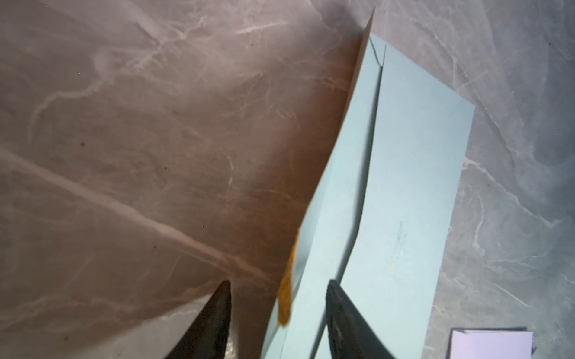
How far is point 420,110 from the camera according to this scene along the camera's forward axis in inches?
5.56

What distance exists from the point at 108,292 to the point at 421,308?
7.45 inches

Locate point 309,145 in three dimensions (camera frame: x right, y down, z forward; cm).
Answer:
(1.2, -1.8, 11.5)

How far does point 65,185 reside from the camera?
0.079 meters

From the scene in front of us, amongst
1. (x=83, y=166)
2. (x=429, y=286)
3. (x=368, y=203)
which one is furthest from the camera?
(x=429, y=286)

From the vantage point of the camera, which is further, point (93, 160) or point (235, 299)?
point (235, 299)

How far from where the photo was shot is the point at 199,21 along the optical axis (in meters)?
0.093

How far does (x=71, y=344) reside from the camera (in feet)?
0.269

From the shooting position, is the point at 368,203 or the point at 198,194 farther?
the point at 368,203

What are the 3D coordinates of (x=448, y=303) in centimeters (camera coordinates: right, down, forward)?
(12.4, 8.9, 16.2)

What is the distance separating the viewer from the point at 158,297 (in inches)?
3.63

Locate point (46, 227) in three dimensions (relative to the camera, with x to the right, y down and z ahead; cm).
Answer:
(-9.6, 1.8, 7.7)

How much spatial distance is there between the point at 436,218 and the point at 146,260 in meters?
0.182

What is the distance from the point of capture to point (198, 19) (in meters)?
0.093

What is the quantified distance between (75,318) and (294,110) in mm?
132

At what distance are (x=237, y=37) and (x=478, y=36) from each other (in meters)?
0.188

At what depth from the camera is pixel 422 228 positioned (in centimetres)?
14.7

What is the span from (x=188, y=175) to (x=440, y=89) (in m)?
0.174

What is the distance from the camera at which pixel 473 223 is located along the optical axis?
0.168 metres

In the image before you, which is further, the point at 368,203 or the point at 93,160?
the point at 368,203

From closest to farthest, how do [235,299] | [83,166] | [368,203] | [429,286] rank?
1. [83,166]
2. [235,299]
3. [368,203]
4. [429,286]

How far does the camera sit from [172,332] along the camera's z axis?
0.095 meters

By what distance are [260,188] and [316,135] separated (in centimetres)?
4.3
